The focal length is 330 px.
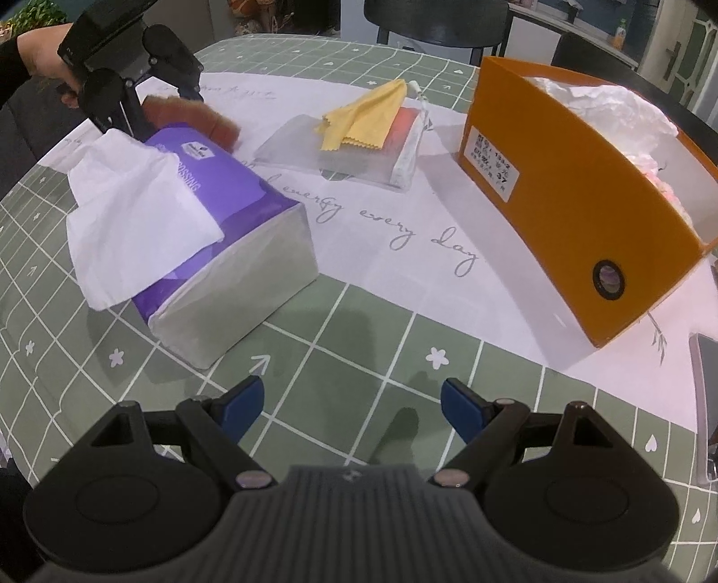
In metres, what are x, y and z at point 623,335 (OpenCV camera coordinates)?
(0.213, 0.026, 0.201)

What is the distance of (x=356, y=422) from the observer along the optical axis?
0.572 feet

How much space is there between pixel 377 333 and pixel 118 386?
17.3cm

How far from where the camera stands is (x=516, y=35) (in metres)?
1.193

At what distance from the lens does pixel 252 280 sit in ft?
0.554

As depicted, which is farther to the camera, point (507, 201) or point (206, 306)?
point (507, 201)

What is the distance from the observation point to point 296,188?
26.7cm

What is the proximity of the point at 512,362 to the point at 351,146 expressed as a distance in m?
0.225

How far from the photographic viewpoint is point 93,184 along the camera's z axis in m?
0.155

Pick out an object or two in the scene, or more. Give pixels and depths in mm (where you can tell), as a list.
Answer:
- white lettered mat [404, 233]: 242 mm
- yellow cloth [363, 119]: 266 mm
- green checked cloth [359, 340]: 199 mm
- orange box [579, 210]: 178 mm
- clear pouch [345, 157]
- purple tissue pack [202, 224]: 140 mm

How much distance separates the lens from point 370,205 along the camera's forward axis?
0.844 feet

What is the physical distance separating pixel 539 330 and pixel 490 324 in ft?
0.122

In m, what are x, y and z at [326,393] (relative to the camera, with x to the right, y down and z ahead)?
(-0.015, 0.051, 0.182)

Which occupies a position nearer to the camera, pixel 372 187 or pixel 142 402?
pixel 142 402

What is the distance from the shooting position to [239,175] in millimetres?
158

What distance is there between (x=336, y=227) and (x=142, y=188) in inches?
5.55

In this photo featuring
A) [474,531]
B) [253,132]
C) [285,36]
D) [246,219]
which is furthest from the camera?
[285,36]

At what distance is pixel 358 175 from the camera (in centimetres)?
27.7
